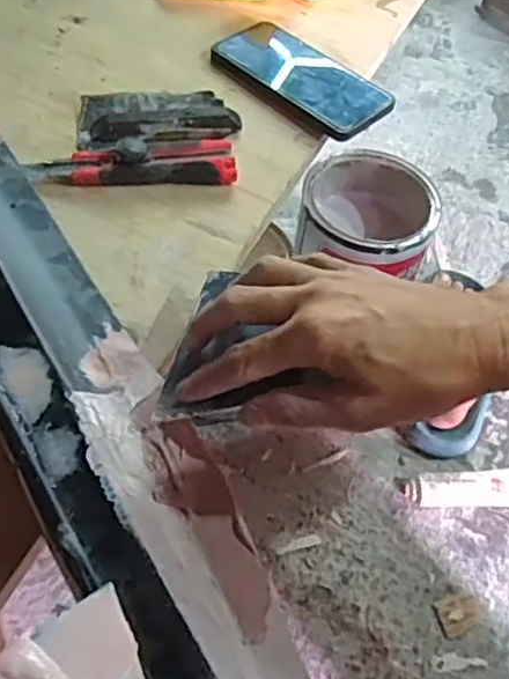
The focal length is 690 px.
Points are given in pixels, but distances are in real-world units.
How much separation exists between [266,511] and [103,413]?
1.510ft

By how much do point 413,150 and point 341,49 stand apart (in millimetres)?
550

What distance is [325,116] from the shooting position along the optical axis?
561 millimetres

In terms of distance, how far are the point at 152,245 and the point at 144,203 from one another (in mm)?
43

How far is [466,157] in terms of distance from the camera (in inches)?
45.42

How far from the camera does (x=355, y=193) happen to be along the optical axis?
0.911 meters

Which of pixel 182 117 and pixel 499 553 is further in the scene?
pixel 499 553

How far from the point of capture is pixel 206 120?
54.4 centimetres

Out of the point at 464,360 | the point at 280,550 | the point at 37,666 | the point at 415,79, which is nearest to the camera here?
the point at 37,666

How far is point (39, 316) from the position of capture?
1.370ft

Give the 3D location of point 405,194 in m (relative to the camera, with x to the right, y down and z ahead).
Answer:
(0.203, -0.197, 0.909)

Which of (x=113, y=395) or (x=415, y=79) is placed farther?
(x=415, y=79)

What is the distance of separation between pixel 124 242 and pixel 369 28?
0.375 m

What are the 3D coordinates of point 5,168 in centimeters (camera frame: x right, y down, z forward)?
(-18.6, -12.8, 49.9)

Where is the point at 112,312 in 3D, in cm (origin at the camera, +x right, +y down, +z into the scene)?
(-9.2, -1.9, 44.9)

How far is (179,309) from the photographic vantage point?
45.8cm

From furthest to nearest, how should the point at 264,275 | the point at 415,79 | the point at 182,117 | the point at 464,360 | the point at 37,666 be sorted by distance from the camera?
the point at 415,79 > the point at 182,117 > the point at 264,275 > the point at 464,360 > the point at 37,666

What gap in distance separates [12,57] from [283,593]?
0.600 meters

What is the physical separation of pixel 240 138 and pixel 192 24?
0.177m

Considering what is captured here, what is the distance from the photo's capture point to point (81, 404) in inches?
15.24

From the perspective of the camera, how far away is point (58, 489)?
0.360 meters

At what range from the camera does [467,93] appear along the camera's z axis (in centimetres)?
125.4

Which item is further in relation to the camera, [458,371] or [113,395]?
[113,395]
